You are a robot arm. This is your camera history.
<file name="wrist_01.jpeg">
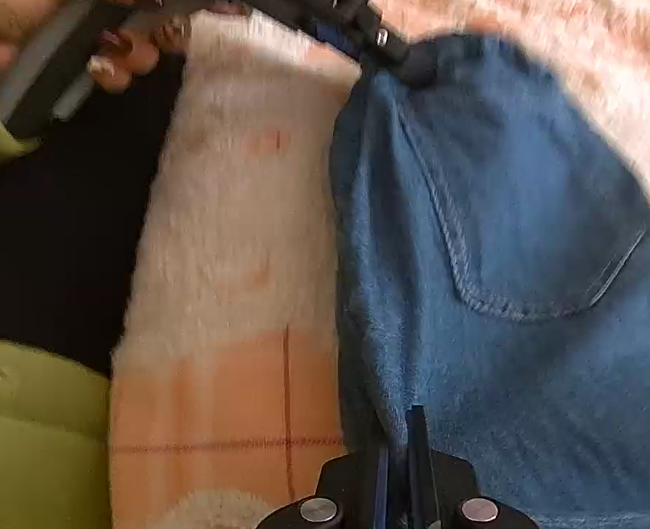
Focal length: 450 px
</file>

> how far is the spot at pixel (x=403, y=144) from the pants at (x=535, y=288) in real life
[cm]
8.6
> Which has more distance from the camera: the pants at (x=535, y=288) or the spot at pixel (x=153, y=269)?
spot at pixel (x=153, y=269)
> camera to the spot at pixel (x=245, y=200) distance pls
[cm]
22.3
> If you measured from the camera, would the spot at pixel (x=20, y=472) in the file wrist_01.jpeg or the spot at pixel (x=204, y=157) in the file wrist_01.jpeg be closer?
spot at pixel (x=20, y=472) in the file wrist_01.jpeg
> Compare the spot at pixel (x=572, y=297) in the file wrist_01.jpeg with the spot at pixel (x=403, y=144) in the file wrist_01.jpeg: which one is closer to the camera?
spot at pixel (x=572, y=297) in the file wrist_01.jpeg
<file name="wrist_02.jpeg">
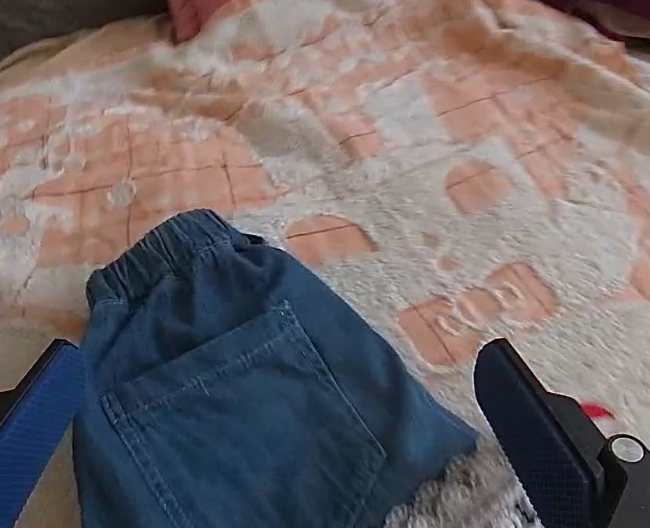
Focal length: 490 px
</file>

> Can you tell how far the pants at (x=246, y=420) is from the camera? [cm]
21.4
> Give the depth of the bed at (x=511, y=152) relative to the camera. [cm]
37.8
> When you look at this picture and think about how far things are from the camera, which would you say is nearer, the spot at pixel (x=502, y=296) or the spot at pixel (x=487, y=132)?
spot at pixel (x=502, y=296)
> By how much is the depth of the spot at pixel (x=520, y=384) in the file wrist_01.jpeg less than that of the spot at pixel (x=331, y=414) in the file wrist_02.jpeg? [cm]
8.5
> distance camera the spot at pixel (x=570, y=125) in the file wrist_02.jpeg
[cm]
40.5
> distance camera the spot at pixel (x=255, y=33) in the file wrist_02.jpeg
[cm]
43.6
